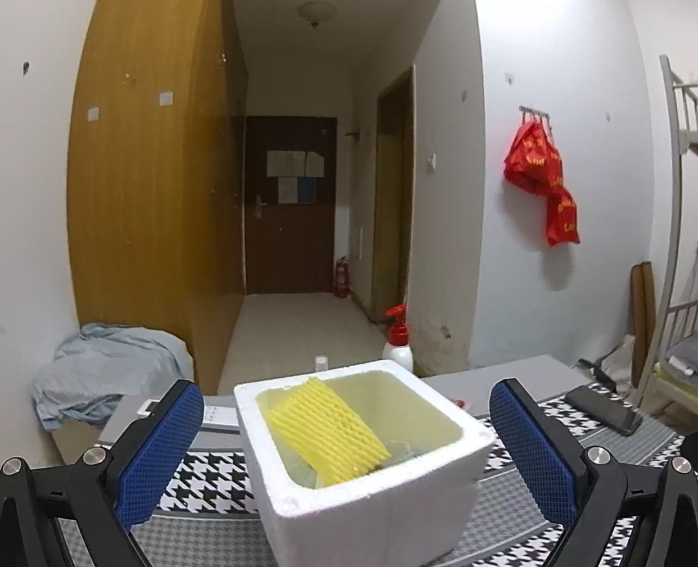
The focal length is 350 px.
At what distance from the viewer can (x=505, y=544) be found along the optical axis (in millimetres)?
269

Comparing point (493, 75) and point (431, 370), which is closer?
point (493, 75)

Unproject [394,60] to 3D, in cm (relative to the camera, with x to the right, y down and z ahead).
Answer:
(36.4, -174.7, 229.5)

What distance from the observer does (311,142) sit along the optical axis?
12.145ft

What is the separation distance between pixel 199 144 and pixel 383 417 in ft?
5.265

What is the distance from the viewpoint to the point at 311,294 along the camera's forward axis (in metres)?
4.022

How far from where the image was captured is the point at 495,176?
54.98 inches

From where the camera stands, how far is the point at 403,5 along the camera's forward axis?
6.190 ft

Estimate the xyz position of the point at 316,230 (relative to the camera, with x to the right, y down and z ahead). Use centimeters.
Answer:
(-37.1, -61.4, 395.1)

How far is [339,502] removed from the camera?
0.182 meters

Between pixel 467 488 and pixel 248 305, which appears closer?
pixel 467 488

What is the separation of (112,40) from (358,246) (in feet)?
9.485

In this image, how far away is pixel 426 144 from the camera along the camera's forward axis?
1930 mm

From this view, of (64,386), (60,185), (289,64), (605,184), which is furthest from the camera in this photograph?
(289,64)

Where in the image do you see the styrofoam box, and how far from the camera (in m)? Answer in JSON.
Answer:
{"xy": [371, 513], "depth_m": 0.194}

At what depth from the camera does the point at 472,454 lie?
0.227 m

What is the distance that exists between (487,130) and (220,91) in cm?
159.7

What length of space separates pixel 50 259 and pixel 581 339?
2.780m
